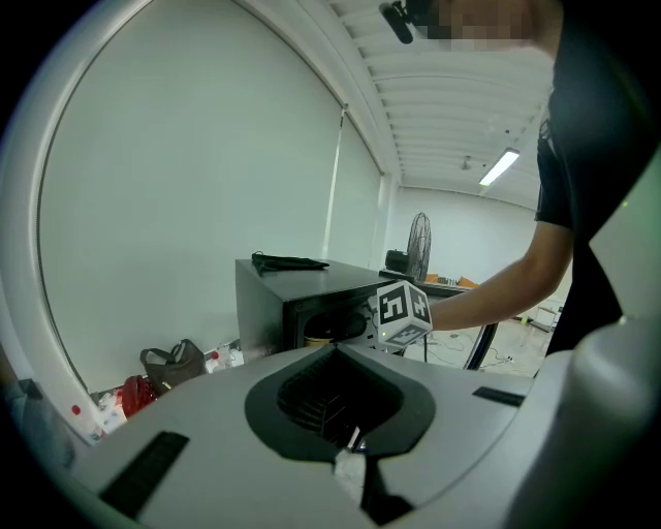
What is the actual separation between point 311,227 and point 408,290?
1.18m

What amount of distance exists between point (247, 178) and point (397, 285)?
90.4 centimetres

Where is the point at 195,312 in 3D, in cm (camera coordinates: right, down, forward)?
(-67.5, 23.2, 60.7)

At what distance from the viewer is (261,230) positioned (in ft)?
2.93

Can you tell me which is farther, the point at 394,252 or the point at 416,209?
the point at 416,209

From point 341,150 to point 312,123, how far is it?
0.51 meters

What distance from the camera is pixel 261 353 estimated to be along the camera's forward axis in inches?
11.32

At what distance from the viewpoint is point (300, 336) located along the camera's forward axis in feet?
0.70

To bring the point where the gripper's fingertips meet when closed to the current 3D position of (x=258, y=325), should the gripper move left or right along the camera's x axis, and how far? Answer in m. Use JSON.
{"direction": "left", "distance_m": 0.155}

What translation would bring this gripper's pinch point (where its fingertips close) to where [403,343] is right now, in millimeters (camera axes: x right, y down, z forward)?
(111, 78, 123)

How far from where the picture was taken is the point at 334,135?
1.29 m

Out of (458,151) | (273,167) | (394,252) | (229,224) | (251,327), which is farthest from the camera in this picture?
(458,151)

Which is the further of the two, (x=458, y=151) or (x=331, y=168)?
(x=458, y=151)

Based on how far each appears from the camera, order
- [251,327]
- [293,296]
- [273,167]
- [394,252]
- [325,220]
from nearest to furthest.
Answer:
1. [293,296]
2. [251,327]
3. [273,167]
4. [394,252]
5. [325,220]

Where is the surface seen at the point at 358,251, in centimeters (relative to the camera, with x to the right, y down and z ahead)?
(41.0, -22.1, 240.8)

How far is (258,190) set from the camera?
80.7 cm

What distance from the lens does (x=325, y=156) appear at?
1.26m

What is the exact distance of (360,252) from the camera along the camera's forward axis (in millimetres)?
2529

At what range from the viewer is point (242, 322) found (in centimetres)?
41.7

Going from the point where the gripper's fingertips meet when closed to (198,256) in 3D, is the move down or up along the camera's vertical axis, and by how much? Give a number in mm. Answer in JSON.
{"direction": "up", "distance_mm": 95}

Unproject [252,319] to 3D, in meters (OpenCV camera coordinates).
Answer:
(-0.180, 0.122, 0.318)

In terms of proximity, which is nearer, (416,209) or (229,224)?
(229,224)

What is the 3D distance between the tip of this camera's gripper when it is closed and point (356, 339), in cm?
19.9

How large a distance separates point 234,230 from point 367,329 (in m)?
0.81

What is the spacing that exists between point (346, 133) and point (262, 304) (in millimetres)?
2030

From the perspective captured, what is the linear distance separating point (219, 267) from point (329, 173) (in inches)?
49.37

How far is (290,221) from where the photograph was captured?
1.09m
